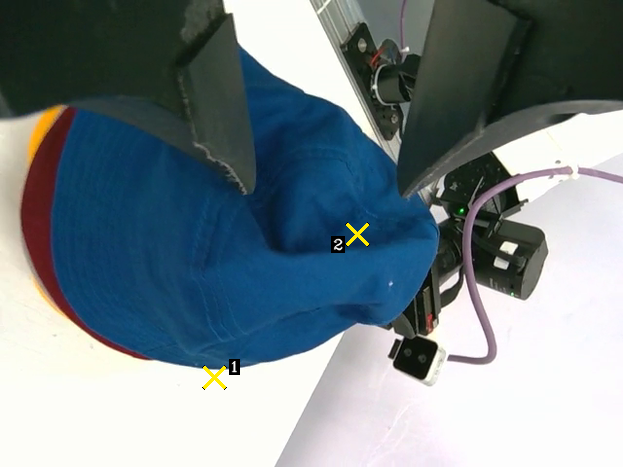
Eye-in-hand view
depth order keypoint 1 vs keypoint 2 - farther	keypoint 1
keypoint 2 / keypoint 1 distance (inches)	16
